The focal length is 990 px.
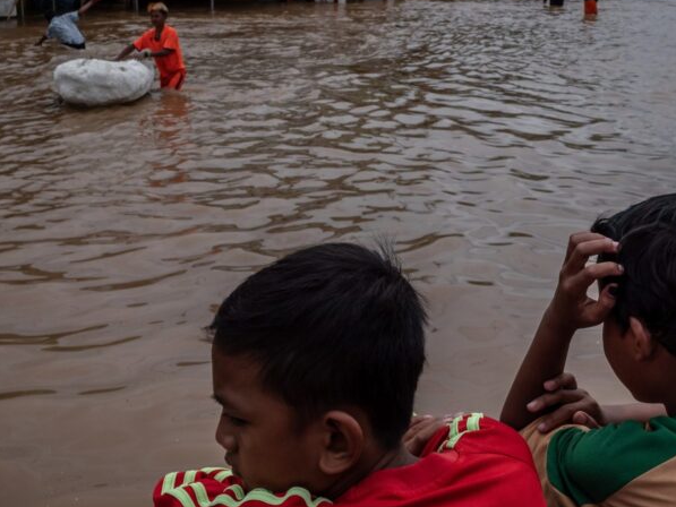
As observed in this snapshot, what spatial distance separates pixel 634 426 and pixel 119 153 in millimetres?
7195

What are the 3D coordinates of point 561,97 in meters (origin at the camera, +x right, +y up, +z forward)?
(2.63, 1.84, 11.57)

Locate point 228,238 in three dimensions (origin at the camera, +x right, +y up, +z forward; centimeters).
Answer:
(-66, 9, 601)

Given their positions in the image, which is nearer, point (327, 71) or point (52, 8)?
point (327, 71)

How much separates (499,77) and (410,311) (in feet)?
40.3

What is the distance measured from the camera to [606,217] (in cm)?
185

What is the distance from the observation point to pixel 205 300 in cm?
499

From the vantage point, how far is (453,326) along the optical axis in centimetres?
470

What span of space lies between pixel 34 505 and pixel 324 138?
20.0ft

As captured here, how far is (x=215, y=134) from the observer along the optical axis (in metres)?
9.20

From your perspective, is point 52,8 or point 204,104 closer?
point 204,104

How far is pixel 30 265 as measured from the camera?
5.55m

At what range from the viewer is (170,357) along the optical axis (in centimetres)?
435

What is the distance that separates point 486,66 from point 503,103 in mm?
3912

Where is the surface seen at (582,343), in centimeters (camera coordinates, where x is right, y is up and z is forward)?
(112, -41, 451)

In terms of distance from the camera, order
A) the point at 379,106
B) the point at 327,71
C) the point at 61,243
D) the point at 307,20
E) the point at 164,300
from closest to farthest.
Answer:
the point at 164,300 → the point at 61,243 → the point at 379,106 → the point at 327,71 → the point at 307,20

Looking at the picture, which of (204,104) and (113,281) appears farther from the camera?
(204,104)

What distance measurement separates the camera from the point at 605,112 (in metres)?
10.5

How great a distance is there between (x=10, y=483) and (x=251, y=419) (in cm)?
203

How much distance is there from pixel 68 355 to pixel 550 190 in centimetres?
398

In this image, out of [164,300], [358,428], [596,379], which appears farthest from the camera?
[164,300]

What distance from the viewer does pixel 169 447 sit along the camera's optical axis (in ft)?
11.7

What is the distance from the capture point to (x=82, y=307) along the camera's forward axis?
492cm
